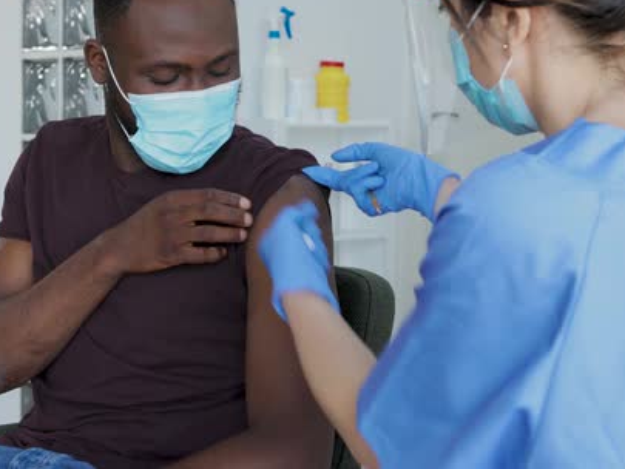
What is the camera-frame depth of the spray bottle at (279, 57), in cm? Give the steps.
Opposite edges: (280, 6), (274, 120)
Physical span across the line of sight ≈ 25.7 cm
Span in pixels = √((280 - 274)² + (120 - 6)²) = 114 px
Focal length ≈ 1100 px
Distance from the camera = focal length × physical span / span in pixels = 1100 × 25.7 / 114 = 248.0 cm
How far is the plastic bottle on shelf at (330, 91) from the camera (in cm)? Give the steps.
Opposite edges: (339, 60), (339, 122)
Physical span across the line of sight ≈ 14.5 cm
Span in pixels = 122 - 60 = 62 px
Distance from the camera = focal length × physical span / span in pixels = 1100 × 14.5 / 62 = 257.3 cm
